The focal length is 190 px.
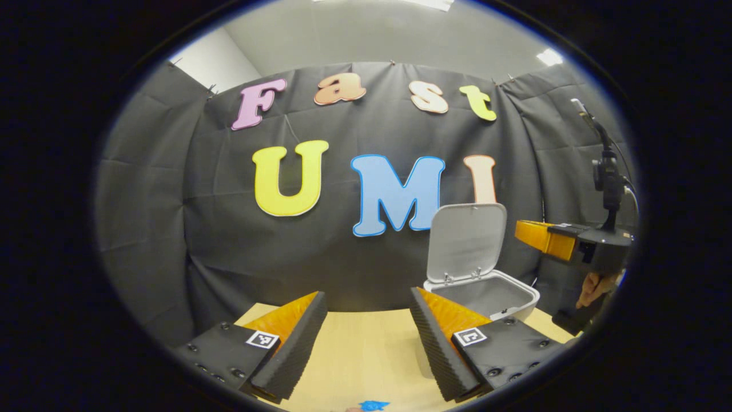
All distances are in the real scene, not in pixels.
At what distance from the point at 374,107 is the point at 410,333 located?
1.063 meters

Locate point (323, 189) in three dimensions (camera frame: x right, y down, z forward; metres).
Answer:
(-0.162, -0.097, 0.681)

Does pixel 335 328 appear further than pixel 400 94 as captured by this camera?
No

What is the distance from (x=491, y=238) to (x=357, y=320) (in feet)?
1.947

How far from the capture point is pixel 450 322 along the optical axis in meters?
0.078

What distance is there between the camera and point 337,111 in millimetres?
701

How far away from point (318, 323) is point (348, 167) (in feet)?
2.135

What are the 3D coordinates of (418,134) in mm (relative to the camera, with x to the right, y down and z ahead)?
(233, -382, 714)

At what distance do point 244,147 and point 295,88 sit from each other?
1.451 feet

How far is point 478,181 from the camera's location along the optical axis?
2.372 ft

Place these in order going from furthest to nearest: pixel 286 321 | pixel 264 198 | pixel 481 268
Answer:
pixel 264 198, pixel 481 268, pixel 286 321

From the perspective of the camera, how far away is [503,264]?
0.720 metres

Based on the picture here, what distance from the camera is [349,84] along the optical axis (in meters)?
0.717

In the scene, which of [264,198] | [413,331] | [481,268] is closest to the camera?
[481,268]

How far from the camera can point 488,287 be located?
38.5 centimetres

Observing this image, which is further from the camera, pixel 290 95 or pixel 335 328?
pixel 290 95

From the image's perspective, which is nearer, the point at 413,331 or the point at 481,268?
the point at 481,268

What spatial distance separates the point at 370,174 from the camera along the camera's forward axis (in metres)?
0.689

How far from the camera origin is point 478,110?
2.414ft

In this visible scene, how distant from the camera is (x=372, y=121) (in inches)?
27.73

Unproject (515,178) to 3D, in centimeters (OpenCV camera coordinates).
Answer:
(81.8, -20.3, 73.5)

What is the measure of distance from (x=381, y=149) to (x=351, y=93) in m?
0.389

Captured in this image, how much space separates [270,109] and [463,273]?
108.7 cm
